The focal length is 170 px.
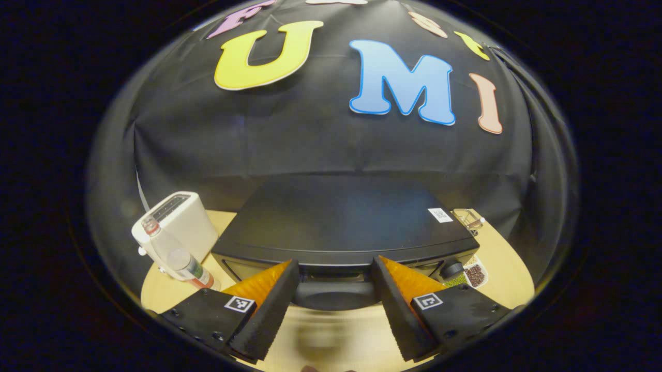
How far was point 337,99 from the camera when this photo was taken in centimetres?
36.7

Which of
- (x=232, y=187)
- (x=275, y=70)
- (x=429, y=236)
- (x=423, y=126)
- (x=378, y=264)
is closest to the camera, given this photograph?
(x=378, y=264)

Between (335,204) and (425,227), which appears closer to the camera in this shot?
(425,227)

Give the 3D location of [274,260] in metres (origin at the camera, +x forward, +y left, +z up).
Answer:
(0.141, 0.055, -0.078)

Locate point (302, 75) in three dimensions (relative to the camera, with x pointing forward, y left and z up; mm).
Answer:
(326, 74, 337)

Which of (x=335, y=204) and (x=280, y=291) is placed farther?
(x=335, y=204)

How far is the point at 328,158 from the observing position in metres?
0.45

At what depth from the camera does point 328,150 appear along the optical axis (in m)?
0.43

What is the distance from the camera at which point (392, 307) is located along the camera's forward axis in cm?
7.0

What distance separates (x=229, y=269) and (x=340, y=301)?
143mm

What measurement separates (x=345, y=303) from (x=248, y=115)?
0.49 m

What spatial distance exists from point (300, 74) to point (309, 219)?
1.332ft

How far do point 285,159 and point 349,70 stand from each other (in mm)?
338

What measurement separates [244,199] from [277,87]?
1.352ft

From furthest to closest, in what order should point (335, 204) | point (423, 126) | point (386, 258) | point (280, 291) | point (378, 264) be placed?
point (423, 126) → point (335, 204) → point (386, 258) → point (378, 264) → point (280, 291)

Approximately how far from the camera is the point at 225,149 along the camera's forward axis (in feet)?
1.33

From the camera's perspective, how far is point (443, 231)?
17.3 centimetres

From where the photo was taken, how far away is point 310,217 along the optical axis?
21.0 cm

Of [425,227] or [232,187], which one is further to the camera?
[232,187]

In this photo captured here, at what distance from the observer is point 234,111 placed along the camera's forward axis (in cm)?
35.4

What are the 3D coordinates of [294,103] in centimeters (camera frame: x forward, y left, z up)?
(36.5, 9.5, 25.3)

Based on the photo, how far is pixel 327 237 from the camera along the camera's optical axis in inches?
6.92

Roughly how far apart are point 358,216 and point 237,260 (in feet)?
0.53
